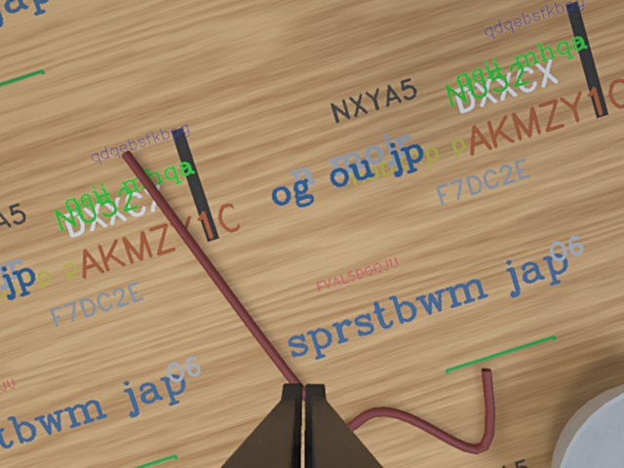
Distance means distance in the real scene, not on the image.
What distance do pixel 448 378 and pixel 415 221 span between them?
0.115 m

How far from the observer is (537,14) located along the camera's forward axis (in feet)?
0.876

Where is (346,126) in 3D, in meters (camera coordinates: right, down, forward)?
(0.024, -0.075, 0.269)

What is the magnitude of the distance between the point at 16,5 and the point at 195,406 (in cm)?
30.3

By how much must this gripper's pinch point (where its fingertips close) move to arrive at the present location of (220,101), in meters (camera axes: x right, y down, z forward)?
(-0.060, -0.148, 0.133)

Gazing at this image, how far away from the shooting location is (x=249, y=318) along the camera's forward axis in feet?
0.884

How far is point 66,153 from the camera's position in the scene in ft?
0.881

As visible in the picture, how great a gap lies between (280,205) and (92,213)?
0.431ft

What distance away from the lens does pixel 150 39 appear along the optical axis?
26.5 cm

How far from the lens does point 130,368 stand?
276mm

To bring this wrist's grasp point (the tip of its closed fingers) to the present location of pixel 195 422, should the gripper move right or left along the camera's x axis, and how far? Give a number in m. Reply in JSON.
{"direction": "left", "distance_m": 0.081}

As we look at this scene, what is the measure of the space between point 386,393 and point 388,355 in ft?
0.091

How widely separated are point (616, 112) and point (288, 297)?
0.264 m

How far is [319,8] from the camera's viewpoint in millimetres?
265

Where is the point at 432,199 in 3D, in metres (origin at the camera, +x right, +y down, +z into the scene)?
(0.085, -0.024, 0.272)

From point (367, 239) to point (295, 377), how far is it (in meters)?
0.109

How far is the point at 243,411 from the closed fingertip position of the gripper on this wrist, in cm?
16.7

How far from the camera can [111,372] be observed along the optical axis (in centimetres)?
27.6

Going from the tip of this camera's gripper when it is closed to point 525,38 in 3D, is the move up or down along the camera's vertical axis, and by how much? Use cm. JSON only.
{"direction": "up", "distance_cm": 19.2}

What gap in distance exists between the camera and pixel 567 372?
0.917 feet

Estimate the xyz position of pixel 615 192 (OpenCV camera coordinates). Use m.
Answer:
(0.214, -0.029, 0.273)

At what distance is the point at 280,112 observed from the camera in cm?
26.9
